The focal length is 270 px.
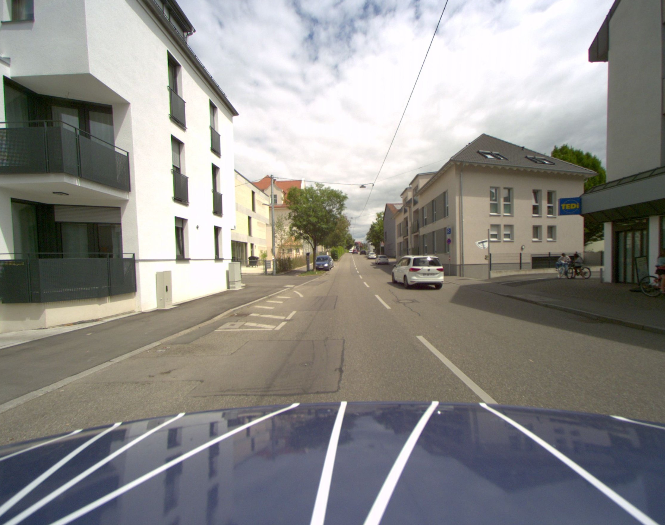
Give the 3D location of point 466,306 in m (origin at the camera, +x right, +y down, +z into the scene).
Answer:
(4.61, 1.49, 9.00)

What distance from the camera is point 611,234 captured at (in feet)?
34.4

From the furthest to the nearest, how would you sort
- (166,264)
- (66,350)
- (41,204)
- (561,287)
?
(561,287) → (166,264) → (41,204) → (66,350)

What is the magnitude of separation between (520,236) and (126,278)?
2444cm

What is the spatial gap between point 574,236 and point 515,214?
6652mm

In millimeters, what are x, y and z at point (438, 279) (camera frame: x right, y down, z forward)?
(4648, 752, 11541)

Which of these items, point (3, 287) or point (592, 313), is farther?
point (592, 313)

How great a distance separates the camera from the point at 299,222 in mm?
22714

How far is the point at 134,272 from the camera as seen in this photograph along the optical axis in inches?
326

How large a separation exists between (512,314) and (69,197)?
12.4 metres

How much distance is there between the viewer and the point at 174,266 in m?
10.1

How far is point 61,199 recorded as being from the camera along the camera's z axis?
756 centimetres

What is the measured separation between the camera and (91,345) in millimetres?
5724

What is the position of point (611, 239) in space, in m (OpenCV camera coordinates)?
(11.39, -0.94, 10.49)

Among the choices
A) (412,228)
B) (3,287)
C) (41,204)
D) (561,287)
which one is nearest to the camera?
(3,287)

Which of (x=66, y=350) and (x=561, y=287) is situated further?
(x=561, y=287)

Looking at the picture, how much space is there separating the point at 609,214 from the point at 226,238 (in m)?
16.5

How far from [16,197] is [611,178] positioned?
19.5m

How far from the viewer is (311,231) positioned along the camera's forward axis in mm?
24535

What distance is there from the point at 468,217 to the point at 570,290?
32.9 feet

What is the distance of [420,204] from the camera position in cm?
2944

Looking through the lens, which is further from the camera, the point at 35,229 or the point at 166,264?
the point at 166,264

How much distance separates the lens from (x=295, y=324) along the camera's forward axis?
7368mm
